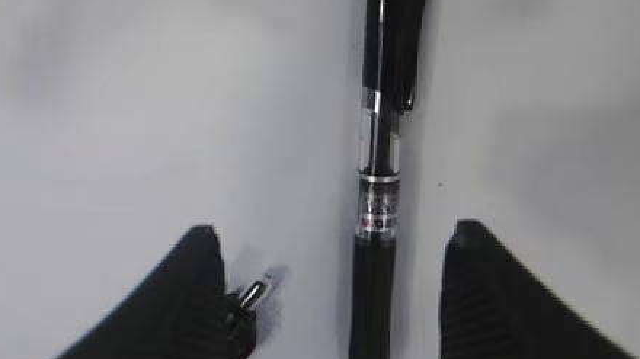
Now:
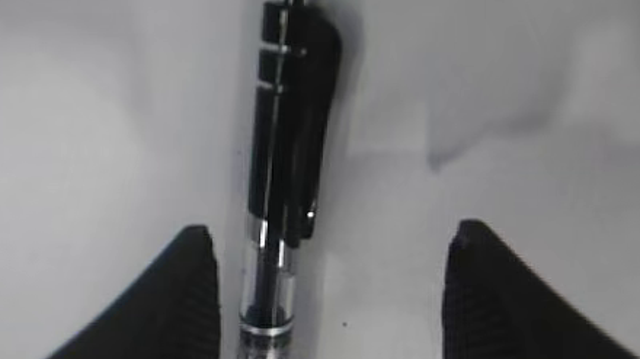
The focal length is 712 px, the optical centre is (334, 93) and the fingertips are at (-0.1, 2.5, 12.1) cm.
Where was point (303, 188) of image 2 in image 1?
[404, 72]
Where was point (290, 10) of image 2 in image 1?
out of view
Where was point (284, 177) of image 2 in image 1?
[390, 60]
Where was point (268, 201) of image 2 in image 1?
[380, 75]
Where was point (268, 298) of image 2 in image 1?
[382, 153]
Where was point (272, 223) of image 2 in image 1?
[384, 93]
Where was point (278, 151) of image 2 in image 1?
[386, 37]
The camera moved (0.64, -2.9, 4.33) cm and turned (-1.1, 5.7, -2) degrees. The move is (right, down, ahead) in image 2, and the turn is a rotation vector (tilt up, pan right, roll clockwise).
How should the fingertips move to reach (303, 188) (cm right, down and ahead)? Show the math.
Same point in image 1: (404, 72)
Lens distortion: small
Corrected for the turn = (404, 72) rotated by (1.1, -5.7, 2) degrees = (334, 60)
Parallax in y = 60 − 188 = -128 px
Pixels from centre = 60 − 93 = -33 px
Depth = (focal length × move down − pixels from centre × move ahead) / parallax = (712 × (-2.9) − (-33) × 4.33) / (-128) = (-2064.8 − (-142.89)) / (-128) = -1921.91 / (-128) = 15.0 cm
Right of the camera = (x − centre x) × depth / focal length = (303 − 334) × 15.0 / 712 = -0.7 cm
Down from the camera = (y − centre y) × depth / focal length = (188 − 93) × 15.0 / 712 = 2.0 cm
Offset = (right, down, depth) − fingertips = (-0.7, 2.0, 15.0) − (-0.1, 2.5, 12.1) = (-0.6, -0.5, 2.9) cm
Is that point where the fingertips would close? no
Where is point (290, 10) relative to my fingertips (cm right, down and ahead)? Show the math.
Same point in image 1: out of view, so can't triangulate
Estimated depth ≈ 13.1 cm
Right of the camera = (x − centre x) × depth / focal length = (290 − 334) × 13.1 / 712 = -0.8 cm
Down from the camera = (y − centre y) × depth / focal length = (10 − 93) × 13.1 / 712 = -1.5 cm
Offset = (right, down, depth) − fingertips = (-0.8, -1.5, 13.1) − (-0.1, 2.5, 12.1) = (-0.7, -4.0, 1.0) cm
Is that point where the fingertips would close? no
